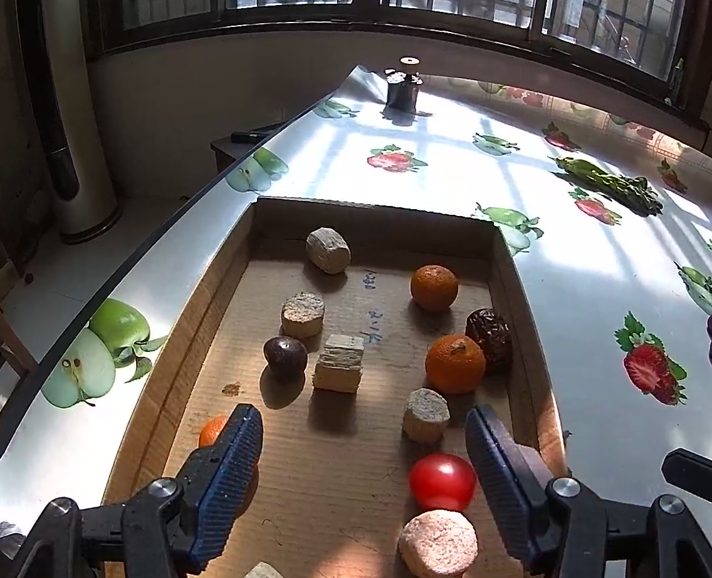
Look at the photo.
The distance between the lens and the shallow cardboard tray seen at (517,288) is 25 cm.
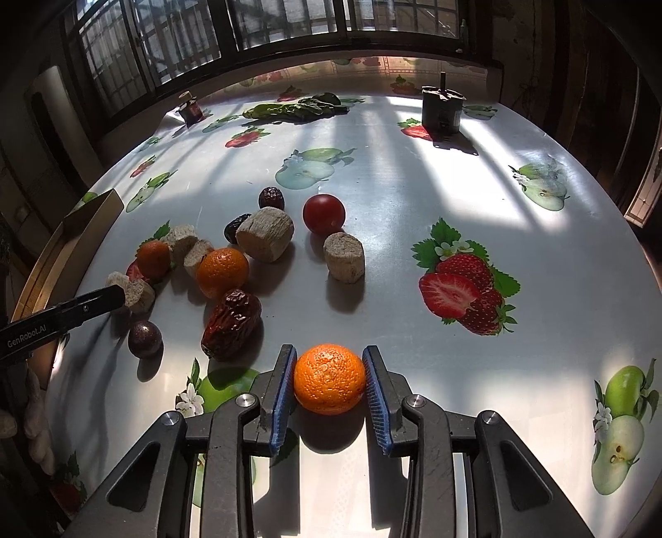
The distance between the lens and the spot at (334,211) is 17 cm.
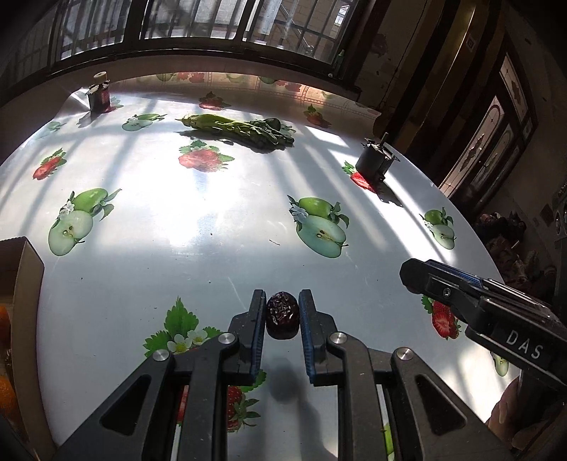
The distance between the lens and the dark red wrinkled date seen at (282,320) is 11 cm.
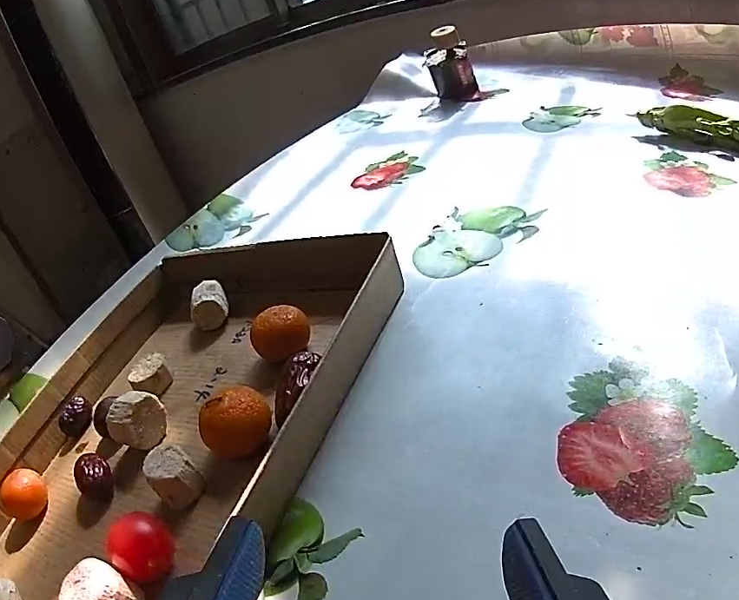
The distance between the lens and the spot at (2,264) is 168 cm.
